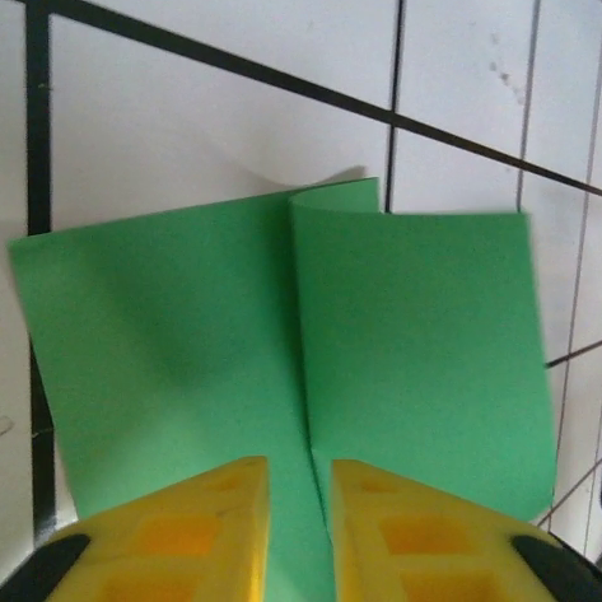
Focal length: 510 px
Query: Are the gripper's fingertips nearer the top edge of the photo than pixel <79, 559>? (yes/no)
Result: Yes.
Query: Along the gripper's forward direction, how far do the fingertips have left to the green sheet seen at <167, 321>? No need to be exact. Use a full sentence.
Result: The green sheet seen at <167, 321> lies ahead of the gripper tips, along the gripper axis, by 2 centimeters.
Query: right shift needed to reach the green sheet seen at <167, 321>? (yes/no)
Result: No
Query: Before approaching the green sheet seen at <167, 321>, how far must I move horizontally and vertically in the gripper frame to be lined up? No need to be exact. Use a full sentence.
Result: To line the gripper up with the green sheet seen at <167, 321> in its own frame, it should move 3 centimeters to the left and 2 centimeters up.
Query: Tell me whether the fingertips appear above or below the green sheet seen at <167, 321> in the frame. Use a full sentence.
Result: In the frame, the fingertips are below the green sheet seen at <167, 321>.
